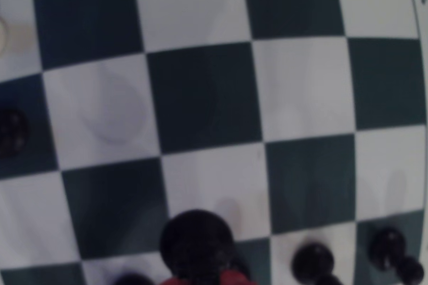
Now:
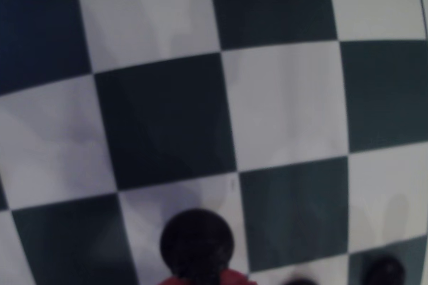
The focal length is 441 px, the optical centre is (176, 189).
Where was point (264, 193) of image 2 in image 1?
[285, 162]
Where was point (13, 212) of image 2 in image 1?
[63, 172]
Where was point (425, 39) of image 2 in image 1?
[418, 38]
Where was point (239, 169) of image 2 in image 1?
[265, 140]
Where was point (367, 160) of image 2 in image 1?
[371, 138]
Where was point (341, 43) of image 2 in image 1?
[348, 39]
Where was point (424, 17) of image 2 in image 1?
[417, 19]
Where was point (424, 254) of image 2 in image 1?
[422, 228]
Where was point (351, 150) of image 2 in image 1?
[357, 128]
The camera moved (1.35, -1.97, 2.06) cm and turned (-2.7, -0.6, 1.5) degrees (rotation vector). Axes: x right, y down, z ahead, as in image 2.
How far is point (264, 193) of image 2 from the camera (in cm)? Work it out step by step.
Match in image 1: (285, 162)
Lens distortion: small
With the camera's turn undone = (285, 162) rotated by (2.7, 0.6, -1.5) degrees = (289, 138)
Shift in y = 138 - 193 = -55 px
Pixels from centre = 138 - 189 = -51 px
Depth = (focal length * move down - pixels from centre * move ahead) / shift = (441 * (-1.97) - (-51) * 2.06) / (-55) = (-868.77 - (-105.06)) / (-55) = -763.71 / (-55) = 13.9 cm
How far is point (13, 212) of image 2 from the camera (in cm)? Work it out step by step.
Match in image 1: (63, 172)
Lens distortion: too large to triangulate
Depth by eye ≈ 13.6 cm
